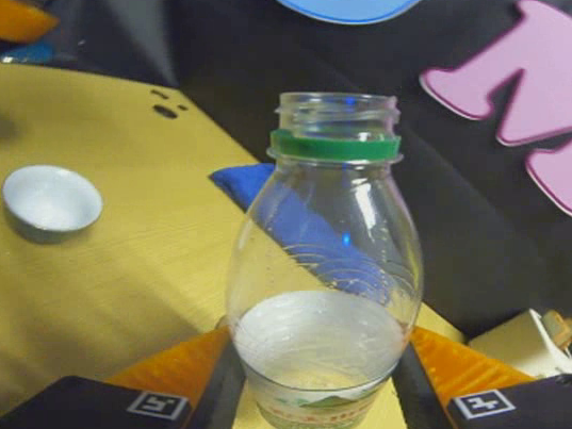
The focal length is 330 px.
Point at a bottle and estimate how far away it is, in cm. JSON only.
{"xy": [323, 283], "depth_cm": 8.9}
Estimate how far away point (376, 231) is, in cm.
8.9
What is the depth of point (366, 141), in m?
0.080
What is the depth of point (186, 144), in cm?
48.4
